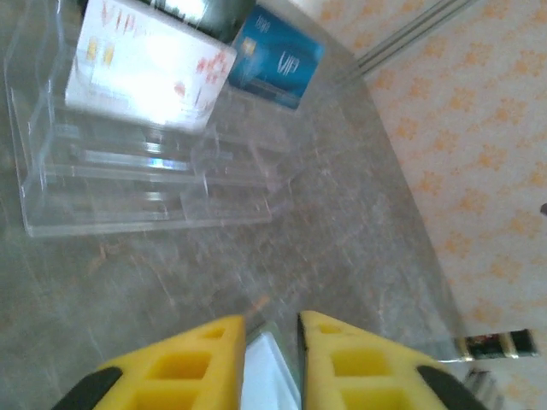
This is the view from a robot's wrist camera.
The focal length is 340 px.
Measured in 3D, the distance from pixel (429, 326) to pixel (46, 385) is 0.510 m.
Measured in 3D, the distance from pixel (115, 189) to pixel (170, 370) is 0.167 m.
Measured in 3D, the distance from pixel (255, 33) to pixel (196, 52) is 0.053 m.
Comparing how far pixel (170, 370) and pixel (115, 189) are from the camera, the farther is pixel (115, 189).
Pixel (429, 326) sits 0.511 m from the camera.
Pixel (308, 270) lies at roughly 0.334 m from the camera.
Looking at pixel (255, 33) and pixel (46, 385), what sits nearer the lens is pixel (46, 385).
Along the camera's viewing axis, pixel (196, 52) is 0.186 m out.
